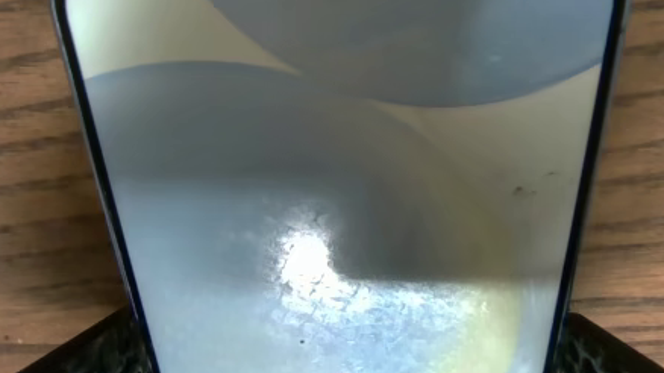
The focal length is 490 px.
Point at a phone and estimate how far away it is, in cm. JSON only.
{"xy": [340, 81], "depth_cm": 6.9}
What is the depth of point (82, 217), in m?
0.086
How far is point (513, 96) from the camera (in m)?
0.070
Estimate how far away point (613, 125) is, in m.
0.080
